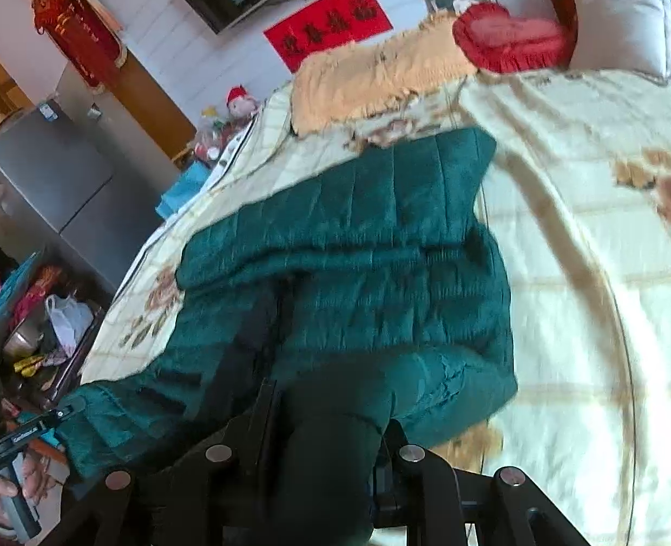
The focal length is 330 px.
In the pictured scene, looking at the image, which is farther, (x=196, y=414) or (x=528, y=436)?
(x=196, y=414)

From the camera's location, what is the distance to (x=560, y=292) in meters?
0.222

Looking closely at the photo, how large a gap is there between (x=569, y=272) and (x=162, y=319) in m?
0.626

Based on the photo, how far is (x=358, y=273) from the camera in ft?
1.064

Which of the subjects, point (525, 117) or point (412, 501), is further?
point (525, 117)

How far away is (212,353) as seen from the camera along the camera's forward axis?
0.342 metres

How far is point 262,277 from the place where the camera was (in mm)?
384

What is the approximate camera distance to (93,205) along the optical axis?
1.460 meters

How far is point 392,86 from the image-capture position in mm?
902

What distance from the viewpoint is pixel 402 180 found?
0.330 metres

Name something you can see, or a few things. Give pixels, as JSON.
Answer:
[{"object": "red heart cushion", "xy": [510, 37]}, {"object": "cream floral bedspread", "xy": [629, 300]}, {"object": "white pillow", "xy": [623, 24]}]

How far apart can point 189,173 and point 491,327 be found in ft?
4.194

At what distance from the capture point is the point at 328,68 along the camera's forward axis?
1.041 m

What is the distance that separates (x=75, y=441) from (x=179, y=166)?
1.877m

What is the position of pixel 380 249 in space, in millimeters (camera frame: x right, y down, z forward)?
(43, -22, 313)

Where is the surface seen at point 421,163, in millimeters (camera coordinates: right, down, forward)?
(92, -117, 334)

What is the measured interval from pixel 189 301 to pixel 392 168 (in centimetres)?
34.1
